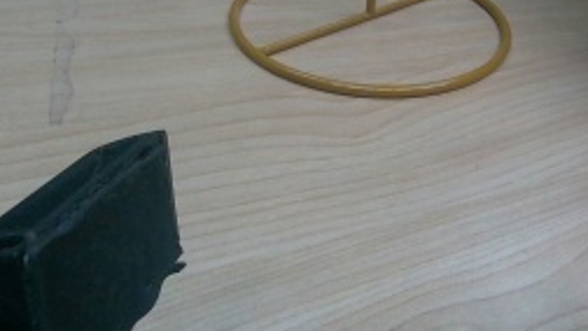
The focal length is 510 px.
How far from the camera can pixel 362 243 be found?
0.557 ft

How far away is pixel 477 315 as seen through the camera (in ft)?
0.486

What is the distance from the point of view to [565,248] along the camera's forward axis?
0.164 m

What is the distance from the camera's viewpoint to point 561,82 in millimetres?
239

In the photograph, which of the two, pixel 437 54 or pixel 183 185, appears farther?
pixel 437 54

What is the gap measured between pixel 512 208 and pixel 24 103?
0.206 m

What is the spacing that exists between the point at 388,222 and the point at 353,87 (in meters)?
0.078

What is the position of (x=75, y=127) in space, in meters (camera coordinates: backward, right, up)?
(-0.220, -0.088, 0.016)

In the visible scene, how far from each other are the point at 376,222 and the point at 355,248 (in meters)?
0.013

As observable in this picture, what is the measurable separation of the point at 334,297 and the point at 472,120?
0.359 feet

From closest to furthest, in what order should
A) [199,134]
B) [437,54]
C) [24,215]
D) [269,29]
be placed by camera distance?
[24,215]
[199,134]
[437,54]
[269,29]

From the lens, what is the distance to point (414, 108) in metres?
0.225

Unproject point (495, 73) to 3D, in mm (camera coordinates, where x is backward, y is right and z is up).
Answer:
(-246, 103, 47)

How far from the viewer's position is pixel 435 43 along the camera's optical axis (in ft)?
0.876

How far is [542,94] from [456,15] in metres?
0.086

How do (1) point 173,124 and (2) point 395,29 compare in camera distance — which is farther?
(2) point 395,29

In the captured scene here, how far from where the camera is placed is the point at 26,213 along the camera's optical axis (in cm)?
6.9

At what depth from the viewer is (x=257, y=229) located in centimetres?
17.6

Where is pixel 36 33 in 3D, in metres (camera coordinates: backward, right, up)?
(-0.279, -0.132, 0.069)

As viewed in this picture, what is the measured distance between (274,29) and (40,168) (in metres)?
0.136

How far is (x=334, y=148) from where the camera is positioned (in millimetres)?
206

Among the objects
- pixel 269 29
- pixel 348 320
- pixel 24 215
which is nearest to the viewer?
pixel 24 215
